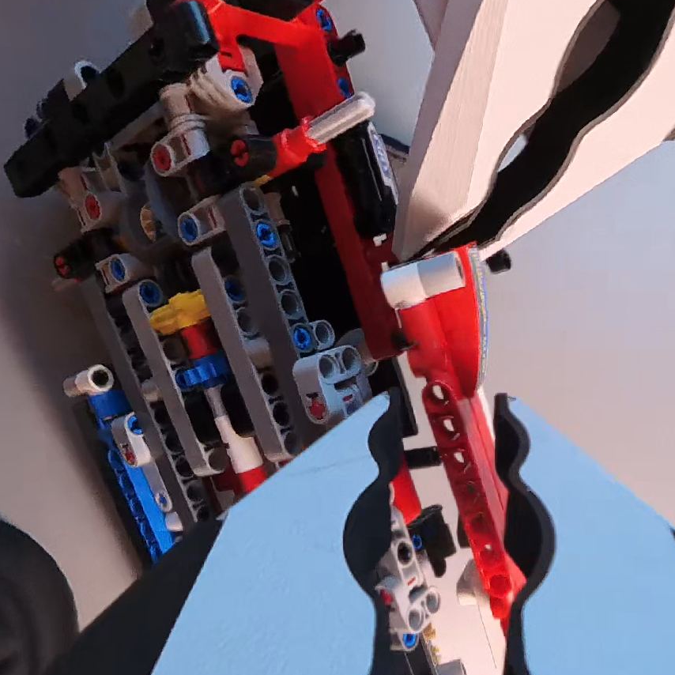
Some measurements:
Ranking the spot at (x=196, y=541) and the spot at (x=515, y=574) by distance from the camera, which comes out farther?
spot at (x=515, y=574)
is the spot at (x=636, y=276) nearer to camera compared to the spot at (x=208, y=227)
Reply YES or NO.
NO.
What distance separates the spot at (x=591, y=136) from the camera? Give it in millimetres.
150
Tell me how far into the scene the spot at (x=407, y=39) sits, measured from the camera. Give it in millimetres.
278
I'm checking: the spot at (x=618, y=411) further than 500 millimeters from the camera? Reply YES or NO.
NO.
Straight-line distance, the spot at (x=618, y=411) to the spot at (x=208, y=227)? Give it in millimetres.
197
